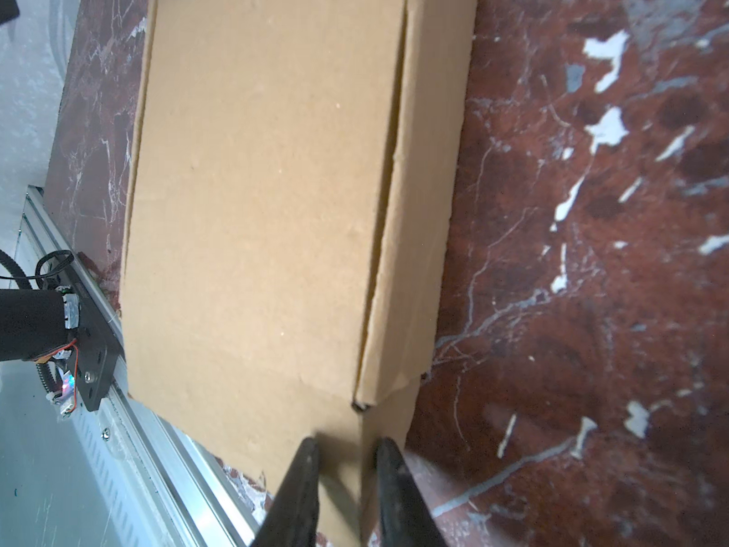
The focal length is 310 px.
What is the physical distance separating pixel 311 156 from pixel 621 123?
0.313 ft

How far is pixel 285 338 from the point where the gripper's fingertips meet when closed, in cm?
3.7

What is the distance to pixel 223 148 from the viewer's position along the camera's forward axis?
0.114m

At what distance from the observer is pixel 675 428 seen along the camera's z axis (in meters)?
0.090

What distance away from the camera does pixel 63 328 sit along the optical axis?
0.279 metres

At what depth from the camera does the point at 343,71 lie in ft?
0.293

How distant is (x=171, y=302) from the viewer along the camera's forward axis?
0.126m

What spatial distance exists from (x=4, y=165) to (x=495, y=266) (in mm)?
688

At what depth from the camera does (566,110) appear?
0.107 meters

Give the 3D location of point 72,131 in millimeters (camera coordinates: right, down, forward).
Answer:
(-366, -166, 362)

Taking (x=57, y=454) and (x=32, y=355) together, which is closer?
(x=32, y=355)

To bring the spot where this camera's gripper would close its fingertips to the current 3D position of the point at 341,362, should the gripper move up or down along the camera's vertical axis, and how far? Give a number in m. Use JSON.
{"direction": "up", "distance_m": 0.028}

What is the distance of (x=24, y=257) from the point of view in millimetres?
444

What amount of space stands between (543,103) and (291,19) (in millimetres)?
89

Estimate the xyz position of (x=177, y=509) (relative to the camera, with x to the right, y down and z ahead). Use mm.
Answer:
(-129, 153, 203)

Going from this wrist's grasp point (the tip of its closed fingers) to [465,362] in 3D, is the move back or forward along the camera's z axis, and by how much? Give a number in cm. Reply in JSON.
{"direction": "forward", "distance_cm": 2.4}

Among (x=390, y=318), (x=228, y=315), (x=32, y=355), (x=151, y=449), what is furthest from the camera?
(x=32, y=355)

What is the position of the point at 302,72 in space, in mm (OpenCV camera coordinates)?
(-20, -60, 97)

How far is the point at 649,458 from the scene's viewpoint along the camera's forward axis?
92mm

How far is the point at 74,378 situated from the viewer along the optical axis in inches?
11.21

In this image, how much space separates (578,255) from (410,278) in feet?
0.185

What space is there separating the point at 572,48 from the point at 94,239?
407mm

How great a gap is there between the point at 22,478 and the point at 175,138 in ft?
1.819

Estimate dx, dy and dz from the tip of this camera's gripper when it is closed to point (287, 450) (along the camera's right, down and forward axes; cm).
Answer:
(-1.7, 0.2, 0.3)

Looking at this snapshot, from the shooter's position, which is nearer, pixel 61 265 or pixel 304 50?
pixel 304 50

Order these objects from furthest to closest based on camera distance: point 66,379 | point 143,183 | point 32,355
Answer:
point 66,379 > point 32,355 > point 143,183

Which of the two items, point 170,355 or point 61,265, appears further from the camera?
point 61,265
